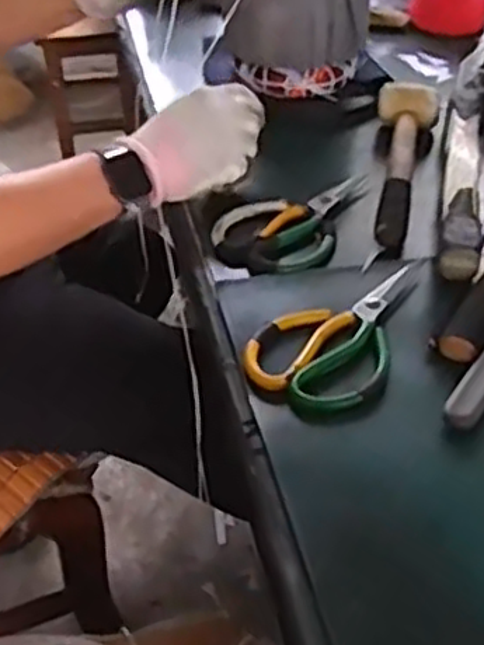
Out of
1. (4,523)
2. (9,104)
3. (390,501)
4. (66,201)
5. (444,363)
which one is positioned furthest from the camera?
(9,104)

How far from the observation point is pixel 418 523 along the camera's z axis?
51.5 cm

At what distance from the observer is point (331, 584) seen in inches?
18.68

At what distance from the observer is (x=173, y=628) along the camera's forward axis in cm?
80.1

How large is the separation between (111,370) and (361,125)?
39.1cm

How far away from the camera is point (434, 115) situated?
0.927 m

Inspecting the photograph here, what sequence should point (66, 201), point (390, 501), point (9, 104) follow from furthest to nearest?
point (9, 104), point (66, 201), point (390, 501)

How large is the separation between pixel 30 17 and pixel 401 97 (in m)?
0.466

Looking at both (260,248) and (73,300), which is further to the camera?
(73,300)

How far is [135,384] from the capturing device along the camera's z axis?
94.8 cm

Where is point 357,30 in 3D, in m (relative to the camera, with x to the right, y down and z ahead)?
(0.120, -0.303, 0.936)

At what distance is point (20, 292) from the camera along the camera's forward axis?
0.866m

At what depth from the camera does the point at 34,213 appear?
741 millimetres

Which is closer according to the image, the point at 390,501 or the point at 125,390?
the point at 390,501

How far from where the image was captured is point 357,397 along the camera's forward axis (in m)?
0.604

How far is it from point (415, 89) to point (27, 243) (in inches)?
17.26

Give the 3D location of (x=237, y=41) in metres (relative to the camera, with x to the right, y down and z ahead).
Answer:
(-0.005, -0.309, 0.991)

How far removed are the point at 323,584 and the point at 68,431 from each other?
516 mm

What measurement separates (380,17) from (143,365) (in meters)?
0.617

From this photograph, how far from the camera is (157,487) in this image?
60.09 inches

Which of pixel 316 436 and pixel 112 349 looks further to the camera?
pixel 112 349

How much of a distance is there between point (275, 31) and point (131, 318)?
0.350 m

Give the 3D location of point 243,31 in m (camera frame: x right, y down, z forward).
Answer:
(0.002, -0.319, 0.987)
